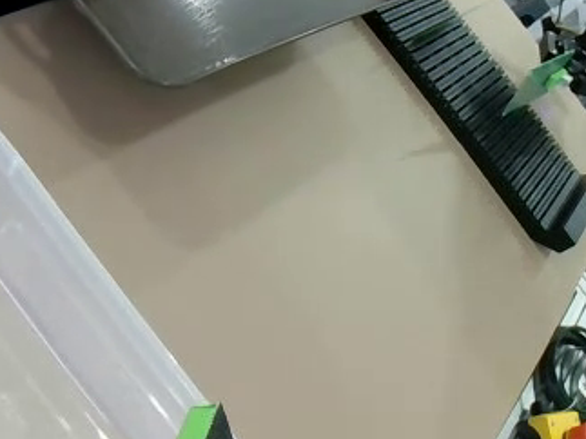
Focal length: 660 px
<question>How far away from the viewer does the spot at (118, 107) sit?</question>
<answer>Looks like 21.6 inches.</answer>
<question>I want the one farther from the camera, the spot at (554, 370) or the spot at (233, 33).</question>
<answer>The spot at (554, 370), it's more distant.</answer>
<question>Checking: how far is the spot at (566, 155) from my camera right now?</question>
<answer>37.4 inches or so.</answer>
<question>Is the spot at (398, 222) nearer to the camera than the spot at (138, 144), or the other way round?</question>
<answer>The spot at (138, 144) is the nearer one.</answer>
<question>What's the camera depth reading for the spot at (263, 245)?</question>
<answer>22.5 inches or so.</answer>
